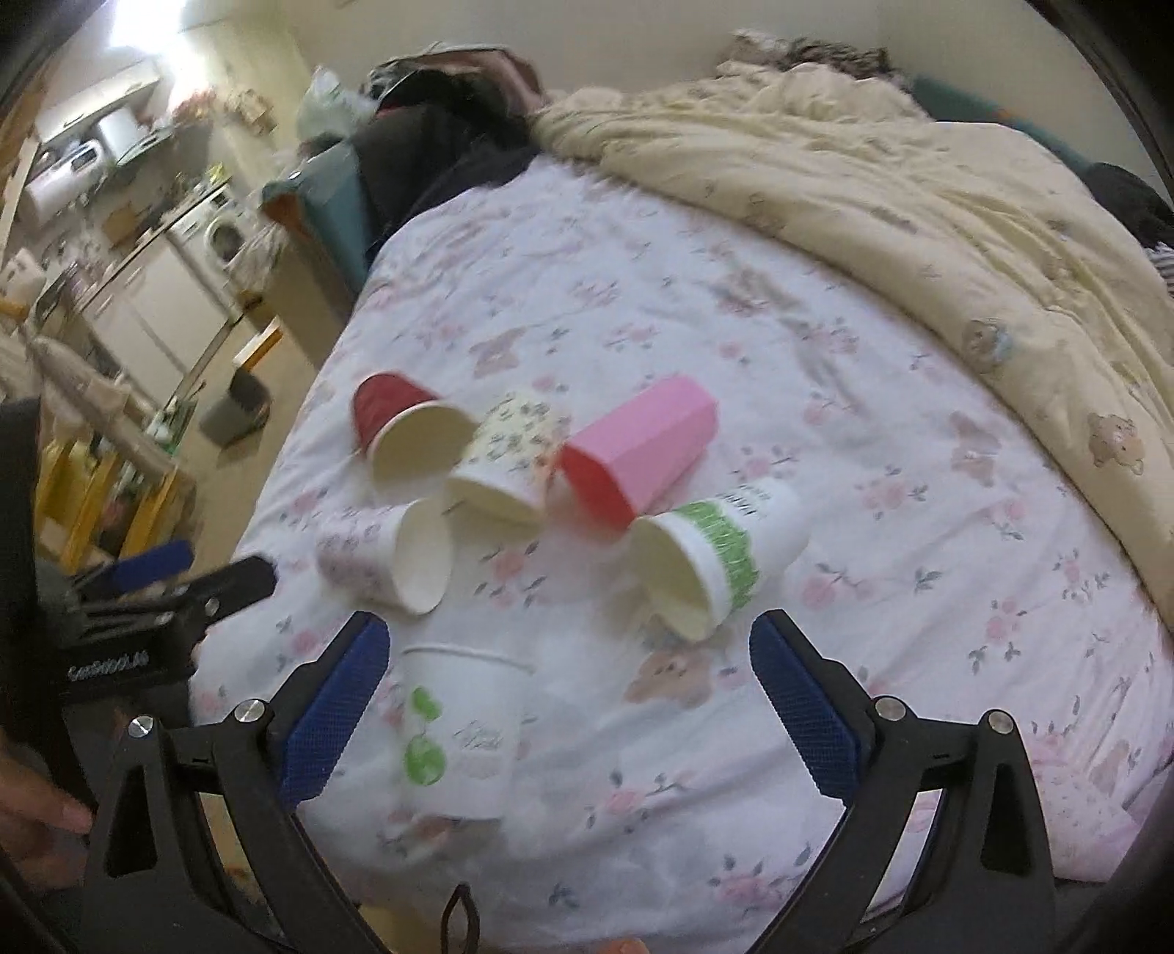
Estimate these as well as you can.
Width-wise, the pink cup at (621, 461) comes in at 58 mm.
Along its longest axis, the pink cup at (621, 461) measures 109 mm.
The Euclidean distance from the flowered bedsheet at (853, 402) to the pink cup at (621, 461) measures 205 mm.
